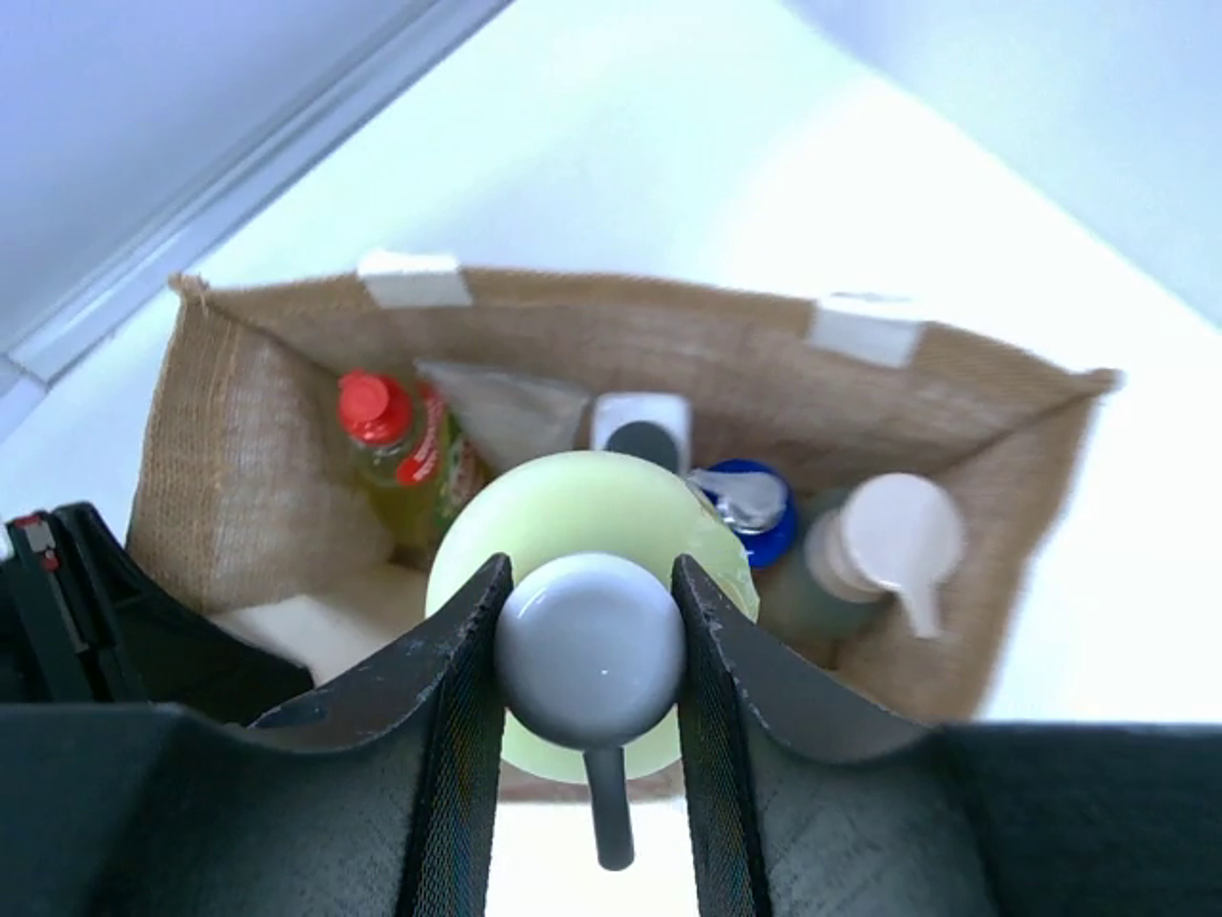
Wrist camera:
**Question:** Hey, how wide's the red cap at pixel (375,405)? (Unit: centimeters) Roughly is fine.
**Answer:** roughly 3cm

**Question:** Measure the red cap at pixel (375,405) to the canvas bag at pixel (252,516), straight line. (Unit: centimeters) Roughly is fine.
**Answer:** My estimate is 7cm.

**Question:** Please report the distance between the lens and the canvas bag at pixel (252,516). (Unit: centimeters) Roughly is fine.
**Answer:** That's 30cm.

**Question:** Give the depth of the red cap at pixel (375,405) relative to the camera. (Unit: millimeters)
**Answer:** Looks like 314mm.

